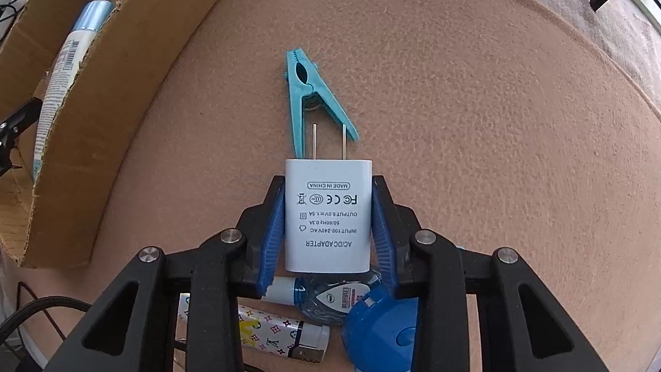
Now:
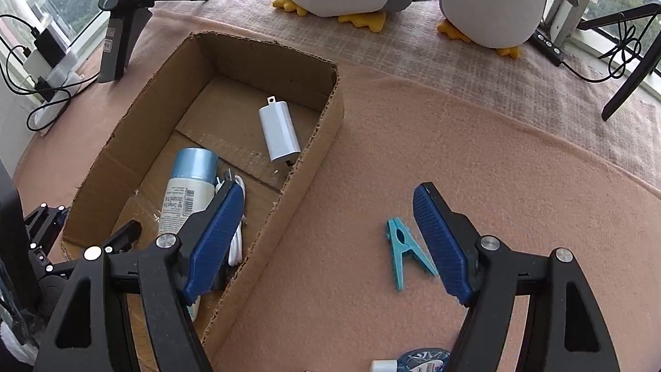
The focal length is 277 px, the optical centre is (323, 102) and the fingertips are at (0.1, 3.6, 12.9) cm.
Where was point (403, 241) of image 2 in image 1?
[305, 80]
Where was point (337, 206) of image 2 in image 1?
[229, 44]
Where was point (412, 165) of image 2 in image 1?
out of view
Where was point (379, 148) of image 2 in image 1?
out of view
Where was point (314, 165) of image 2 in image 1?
out of view
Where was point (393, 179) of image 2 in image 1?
[304, 11]
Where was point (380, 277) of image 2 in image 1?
[274, 138]
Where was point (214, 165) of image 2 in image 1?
[108, 15]
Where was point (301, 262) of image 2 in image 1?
[178, 115]
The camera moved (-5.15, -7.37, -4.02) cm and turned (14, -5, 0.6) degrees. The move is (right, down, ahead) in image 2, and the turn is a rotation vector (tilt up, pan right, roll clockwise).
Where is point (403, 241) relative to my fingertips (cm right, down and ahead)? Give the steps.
Same point in image 1: (305, 80)
Lens distortion: too large to triangulate
Estimated depth: about 16.8 cm
Right of the camera: about 5.5 cm
Down from the camera: about 9.6 cm
Offset = (right, down, depth) - fingertips = (5.5, 9.6, 16.8) - (0.1, 3.6, 12.9) = (5.4, 6.0, 3.9) cm
Between the fingers? no
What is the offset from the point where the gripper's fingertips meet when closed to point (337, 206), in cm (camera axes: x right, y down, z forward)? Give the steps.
Same point in image 1: (229, 44)
Lens distortion: too large to triangulate
Estimated depth: about 19.9 cm
Right of the camera: about 1.1 cm
Down from the camera: about 7.9 cm
Offset = (right, down, depth) - fingertips = (1.1, 7.9, 19.9) - (0.1, 3.6, 12.9) = (1.0, 4.3, 7.0) cm
Between the fingers? no
